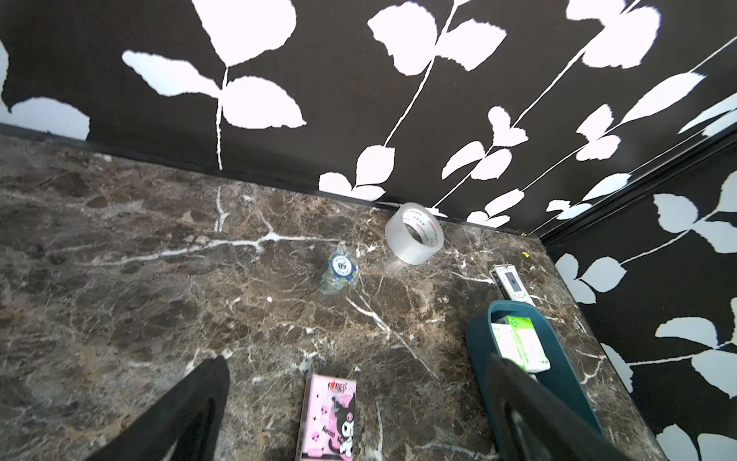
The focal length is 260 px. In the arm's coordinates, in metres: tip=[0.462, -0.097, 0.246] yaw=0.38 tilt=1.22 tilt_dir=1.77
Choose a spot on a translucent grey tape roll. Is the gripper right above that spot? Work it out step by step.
Translucent grey tape roll: at (413, 252)
Going straight down, the gripper lands at: (256, 426)
Error right in the picture ≈ 0.194 m
Error up in the picture ≈ 0.230 m
Picture right, in the arm's axes = (cos(yaw), sin(yaw)) = (cos(0.38), sin(0.38)) = (0.929, 0.371)
Picture up, in the arm's axes = (-sin(yaw), cos(yaw)) = (-0.371, 0.929)
Move = error right × picture right + error up × picture up = 0.194 × (0.929, 0.371) + 0.230 × (-0.371, 0.929) = (0.095, 0.286) m
Target = tip + move = (0.462, -0.097) + (0.095, 0.286) = (0.557, 0.189) m
Distance to move = √(0.095² + 0.286²) = 0.301 m
Lined up (within 0.02 m)? 0.301 ≥ 0.02, so no
